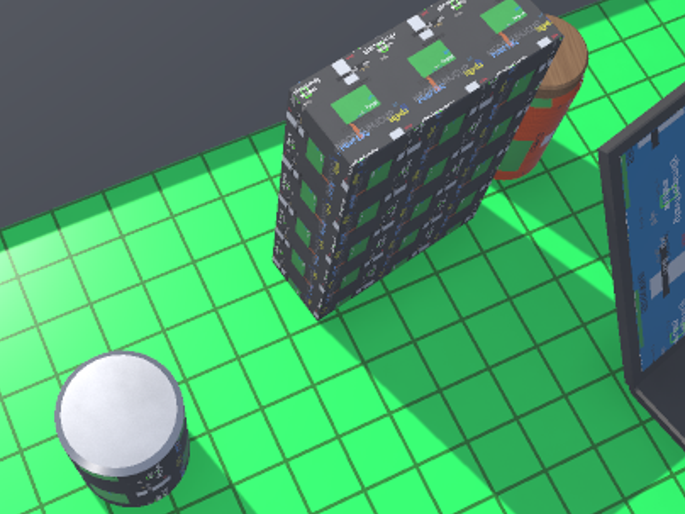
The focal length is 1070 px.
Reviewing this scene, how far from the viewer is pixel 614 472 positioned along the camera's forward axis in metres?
0.734

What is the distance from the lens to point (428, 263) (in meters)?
0.780

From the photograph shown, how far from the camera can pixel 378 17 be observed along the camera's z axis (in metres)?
1.365

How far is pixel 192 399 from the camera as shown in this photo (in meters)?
0.724

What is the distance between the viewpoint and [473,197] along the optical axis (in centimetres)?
74.7

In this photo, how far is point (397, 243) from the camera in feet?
2.352

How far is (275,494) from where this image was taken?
705 mm

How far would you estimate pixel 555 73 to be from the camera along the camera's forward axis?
69.6cm
